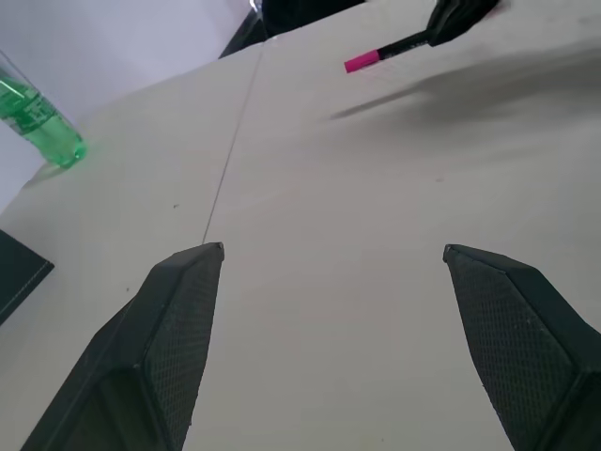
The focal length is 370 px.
Q1. How far away from the viewer does pixel 176,422 sit? [inches]
A1. Its depth is about 2.7 in.

Q2. How far away from the viewer does pixel 562,307 sit? [inches]
A2. Its depth is about 2.6 in.

Q3. How far away from the viewer does pixel 497,338 sit? [inches]
A3. Its depth is about 3.0 in.

Q4. How far away from the viewer does pixel 381,131 sit? [inches]
A4. Its depth is about 13.0 in.

Q5. How far away from the viewer does pixel 87,152 sit? [inches]
A5. Its depth is about 23.9 in.

Q6. How far away from the viewer does pixel 34,186 sit? [inches]
A6. Its depth is about 23.6 in.

Q7. Give me the depth of pixel 393,113. [inches]
A7. Looks like 13.3 in.

